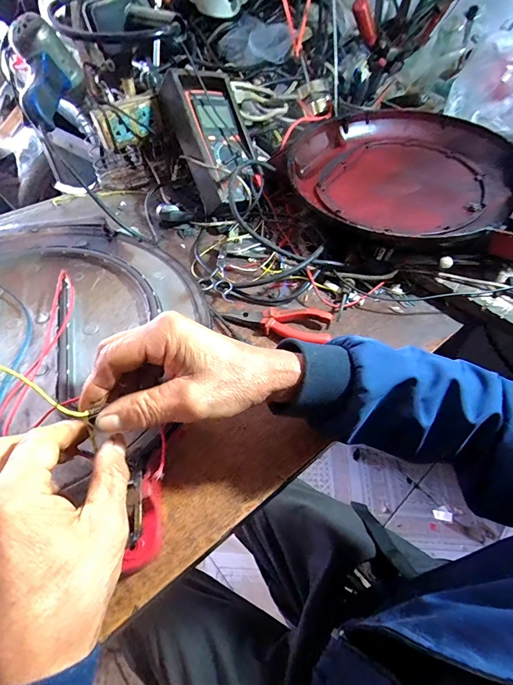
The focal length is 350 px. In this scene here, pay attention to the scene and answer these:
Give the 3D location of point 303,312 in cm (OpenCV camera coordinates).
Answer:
(6.0, -3.9, 45.2)

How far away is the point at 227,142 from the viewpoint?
57.5 centimetres

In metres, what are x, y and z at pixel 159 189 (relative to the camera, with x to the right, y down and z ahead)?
(-0.173, -0.274, 0.634)

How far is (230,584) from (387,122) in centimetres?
114.3

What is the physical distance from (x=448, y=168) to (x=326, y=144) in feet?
0.68

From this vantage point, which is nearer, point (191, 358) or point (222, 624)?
point (191, 358)

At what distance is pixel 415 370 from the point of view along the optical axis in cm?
29.5

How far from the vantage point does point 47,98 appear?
1.487 feet

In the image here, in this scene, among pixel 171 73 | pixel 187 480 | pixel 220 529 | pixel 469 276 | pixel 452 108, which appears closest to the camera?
pixel 220 529

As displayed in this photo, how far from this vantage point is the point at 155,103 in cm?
56.8

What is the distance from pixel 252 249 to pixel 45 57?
14.45 inches

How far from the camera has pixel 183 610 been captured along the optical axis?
0.51 metres

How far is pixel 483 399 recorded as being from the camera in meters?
0.30

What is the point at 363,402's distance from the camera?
0.28 metres

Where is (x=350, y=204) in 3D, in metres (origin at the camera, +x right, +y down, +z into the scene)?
(0.153, -0.225, 0.576)

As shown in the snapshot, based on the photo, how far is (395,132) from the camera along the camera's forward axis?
2.011ft

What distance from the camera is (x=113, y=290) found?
381 millimetres

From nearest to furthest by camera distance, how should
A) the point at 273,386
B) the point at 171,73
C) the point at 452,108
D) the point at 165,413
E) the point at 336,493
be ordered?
the point at 165,413 < the point at 273,386 < the point at 171,73 < the point at 452,108 < the point at 336,493

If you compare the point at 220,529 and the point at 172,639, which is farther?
the point at 172,639

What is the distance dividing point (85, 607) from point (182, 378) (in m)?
0.13

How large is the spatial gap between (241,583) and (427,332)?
2.841 feet

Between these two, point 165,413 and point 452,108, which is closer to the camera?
point 165,413

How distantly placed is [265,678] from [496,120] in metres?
0.85
